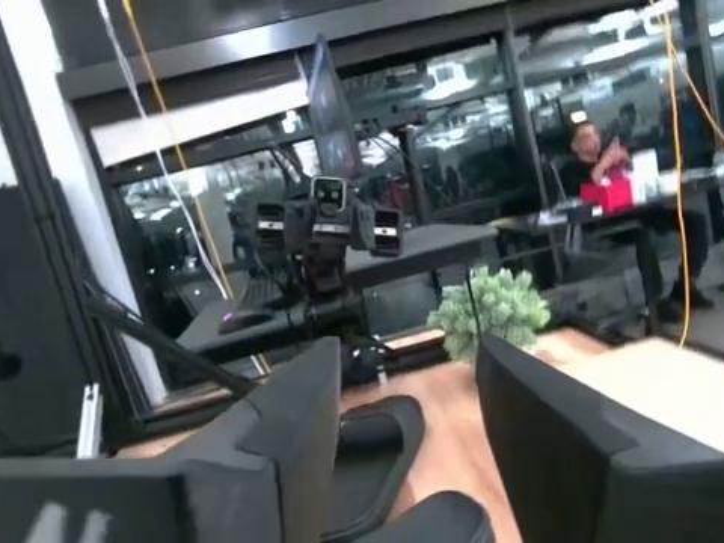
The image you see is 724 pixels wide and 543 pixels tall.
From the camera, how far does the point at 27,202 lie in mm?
708

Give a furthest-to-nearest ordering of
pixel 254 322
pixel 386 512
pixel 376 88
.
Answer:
1. pixel 376 88
2. pixel 254 322
3. pixel 386 512

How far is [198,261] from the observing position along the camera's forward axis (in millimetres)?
3534

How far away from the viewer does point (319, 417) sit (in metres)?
0.08

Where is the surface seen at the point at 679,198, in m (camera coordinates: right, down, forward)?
(1.668, -0.384, 2.521)

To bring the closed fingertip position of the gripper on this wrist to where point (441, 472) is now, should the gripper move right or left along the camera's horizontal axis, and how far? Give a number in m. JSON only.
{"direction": "right", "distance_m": 0.066}

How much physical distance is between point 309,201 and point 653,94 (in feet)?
12.88

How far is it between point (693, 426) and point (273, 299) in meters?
0.96

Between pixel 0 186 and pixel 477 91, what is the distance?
3.12 metres

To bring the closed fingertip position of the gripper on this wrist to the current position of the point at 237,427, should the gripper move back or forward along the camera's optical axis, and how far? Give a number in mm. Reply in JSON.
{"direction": "back", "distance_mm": 44}

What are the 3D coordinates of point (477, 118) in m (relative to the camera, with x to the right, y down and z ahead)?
(0.849, -1.123, 3.573)

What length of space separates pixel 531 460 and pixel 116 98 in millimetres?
3772

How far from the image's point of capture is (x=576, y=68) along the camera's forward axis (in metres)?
3.54

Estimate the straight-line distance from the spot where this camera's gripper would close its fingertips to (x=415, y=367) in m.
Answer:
0.69

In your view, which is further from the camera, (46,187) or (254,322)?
(254,322)

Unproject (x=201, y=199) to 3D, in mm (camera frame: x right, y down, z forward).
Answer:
(-1133, -505, 3464)

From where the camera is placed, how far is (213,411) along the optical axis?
782 millimetres

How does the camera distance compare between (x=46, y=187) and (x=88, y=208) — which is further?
(x=88, y=208)

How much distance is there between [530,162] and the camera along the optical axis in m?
3.63

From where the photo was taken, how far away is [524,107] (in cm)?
356.4

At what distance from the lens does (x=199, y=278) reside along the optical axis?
11.663ft

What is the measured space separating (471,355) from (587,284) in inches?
122.41

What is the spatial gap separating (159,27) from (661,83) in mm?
3569

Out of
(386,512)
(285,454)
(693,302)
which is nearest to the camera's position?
(285,454)

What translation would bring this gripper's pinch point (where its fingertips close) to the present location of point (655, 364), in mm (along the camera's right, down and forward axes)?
(285, 75, 377)

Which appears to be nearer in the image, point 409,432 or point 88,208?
point 409,432

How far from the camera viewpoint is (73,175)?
10.797ft
